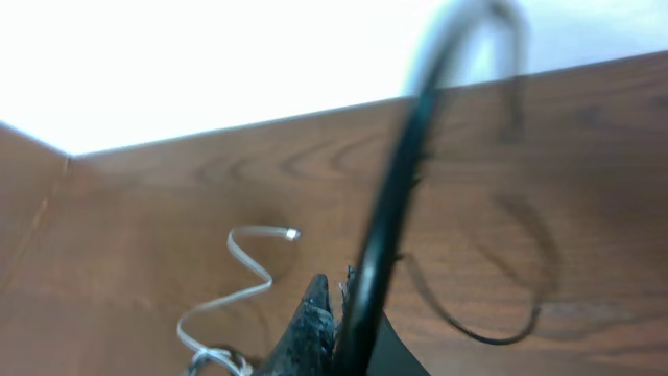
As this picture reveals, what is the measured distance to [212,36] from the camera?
0.476m

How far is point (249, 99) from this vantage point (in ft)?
1.950

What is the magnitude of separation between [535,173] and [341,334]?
1.395ft

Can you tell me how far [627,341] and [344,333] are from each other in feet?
1.273

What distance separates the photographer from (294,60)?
496 mm

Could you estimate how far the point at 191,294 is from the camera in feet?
1.785

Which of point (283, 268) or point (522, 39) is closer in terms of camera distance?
point (522, 39)

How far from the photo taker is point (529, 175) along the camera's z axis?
41.0 cm

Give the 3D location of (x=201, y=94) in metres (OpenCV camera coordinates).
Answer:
(-0.228, -0.163, 0.598)

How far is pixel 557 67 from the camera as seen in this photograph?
446 millimetres

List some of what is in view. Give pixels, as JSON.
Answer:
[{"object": "blurry arm wire", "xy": [391, 198]}]

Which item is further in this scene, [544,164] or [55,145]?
[55,145]

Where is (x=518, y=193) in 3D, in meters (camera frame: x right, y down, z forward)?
(0.226, 0.009, 0.407)

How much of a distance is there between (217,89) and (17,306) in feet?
2.150

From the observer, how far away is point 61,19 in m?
0.484

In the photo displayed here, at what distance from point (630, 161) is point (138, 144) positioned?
2.937 feet

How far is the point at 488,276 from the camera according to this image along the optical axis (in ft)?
1.254

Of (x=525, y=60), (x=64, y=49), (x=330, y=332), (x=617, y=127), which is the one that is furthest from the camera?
(x=64, y=49)
